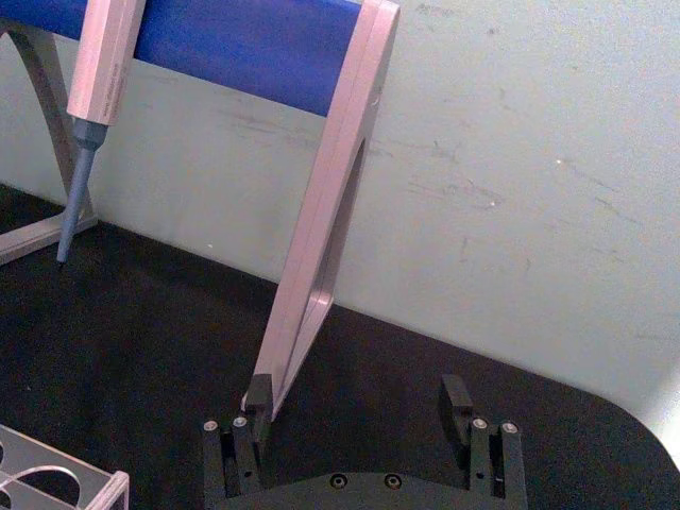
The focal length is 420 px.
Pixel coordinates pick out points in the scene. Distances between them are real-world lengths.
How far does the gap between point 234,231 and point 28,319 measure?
19.6 centimetres

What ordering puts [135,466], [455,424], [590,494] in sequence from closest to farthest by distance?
[455,424]
[135,466]
[590,494]

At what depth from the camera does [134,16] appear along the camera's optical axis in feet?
0.822

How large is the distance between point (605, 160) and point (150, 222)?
450mm

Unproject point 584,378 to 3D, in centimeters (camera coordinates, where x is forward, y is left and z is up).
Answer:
(42.0, -25.1, -12.5)

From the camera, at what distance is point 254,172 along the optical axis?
0.417 m

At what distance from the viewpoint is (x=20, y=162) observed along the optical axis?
479 mm

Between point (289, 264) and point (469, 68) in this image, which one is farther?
point (469, 68)

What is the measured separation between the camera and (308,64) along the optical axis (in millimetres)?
251

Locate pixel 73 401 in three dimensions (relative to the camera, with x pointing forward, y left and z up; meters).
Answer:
(0.278, 0.177, -0.098)

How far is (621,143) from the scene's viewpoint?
1.103ft

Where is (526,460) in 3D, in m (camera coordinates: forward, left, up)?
(0.328, -0.149, -0.162)

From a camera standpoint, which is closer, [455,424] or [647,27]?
[455,424]

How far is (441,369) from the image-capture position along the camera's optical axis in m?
0.394

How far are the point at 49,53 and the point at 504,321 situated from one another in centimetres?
47.3

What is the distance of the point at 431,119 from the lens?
0.360m

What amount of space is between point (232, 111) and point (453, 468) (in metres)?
0.360

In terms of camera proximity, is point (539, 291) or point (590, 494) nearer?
point (590, 494)

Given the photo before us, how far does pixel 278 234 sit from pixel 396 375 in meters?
0.184

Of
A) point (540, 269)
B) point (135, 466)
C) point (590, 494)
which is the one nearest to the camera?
point (135, 466)

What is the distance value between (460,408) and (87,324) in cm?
31.1

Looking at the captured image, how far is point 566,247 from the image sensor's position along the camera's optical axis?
376 millimetres

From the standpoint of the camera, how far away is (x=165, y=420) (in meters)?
0.282
